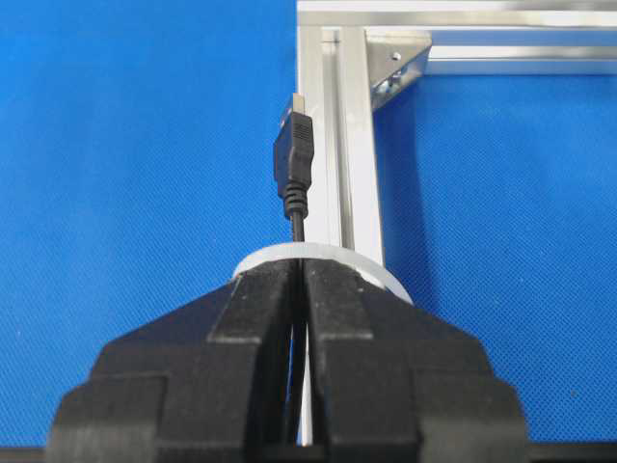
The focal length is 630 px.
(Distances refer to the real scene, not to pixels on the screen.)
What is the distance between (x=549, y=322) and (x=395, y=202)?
0.247 ft

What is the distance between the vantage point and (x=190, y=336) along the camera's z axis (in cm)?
8.5

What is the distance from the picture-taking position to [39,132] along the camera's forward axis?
0.920 ft

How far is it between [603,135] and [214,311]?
23.7 centimetres

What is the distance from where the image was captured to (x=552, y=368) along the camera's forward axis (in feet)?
0.73

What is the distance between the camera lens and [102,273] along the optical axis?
0.24 metres

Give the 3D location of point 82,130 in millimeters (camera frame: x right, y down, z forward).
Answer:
(-100, -49, 281)

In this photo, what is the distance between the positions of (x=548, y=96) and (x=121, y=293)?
207 millimetres

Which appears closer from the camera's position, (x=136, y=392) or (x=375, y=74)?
(x=136, y=392)

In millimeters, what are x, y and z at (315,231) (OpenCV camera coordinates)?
(4, -3, 222)

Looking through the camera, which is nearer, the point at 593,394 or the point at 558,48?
the point at 593,394

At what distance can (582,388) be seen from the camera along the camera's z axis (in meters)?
0.22

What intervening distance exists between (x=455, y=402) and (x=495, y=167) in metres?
0.21

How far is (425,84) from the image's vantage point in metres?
0.29

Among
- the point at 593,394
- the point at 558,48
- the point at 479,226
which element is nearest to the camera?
the point at 593,394

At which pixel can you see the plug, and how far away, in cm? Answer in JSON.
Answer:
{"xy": [295, 154], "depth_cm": 16.6}

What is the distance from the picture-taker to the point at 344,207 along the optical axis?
23.4 centimetres

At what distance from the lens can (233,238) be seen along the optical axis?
0.821ft
